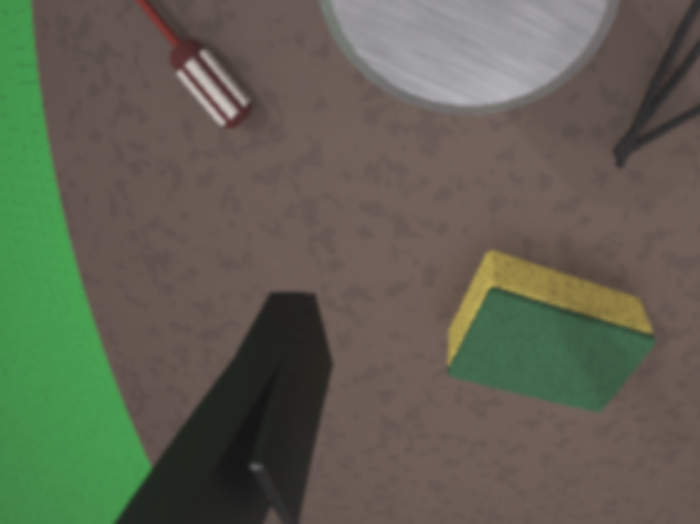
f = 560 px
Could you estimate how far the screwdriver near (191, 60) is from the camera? The camera is 0.235 m from the screwdriver near (191, 60).
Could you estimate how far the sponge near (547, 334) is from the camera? The camera is 0.262 m from the sponge near (547, 334).
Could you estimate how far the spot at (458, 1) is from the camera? The camera is 0.118 m from the spot at (458, 1).
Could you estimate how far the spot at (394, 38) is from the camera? The camera is 0.126 m from the spot at (394, 38).
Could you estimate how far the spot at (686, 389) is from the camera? The camera is 0.318 m from the spot at (686, 389).
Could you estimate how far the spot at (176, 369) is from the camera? The camera is 0.383 m from the spot at (176, 369).
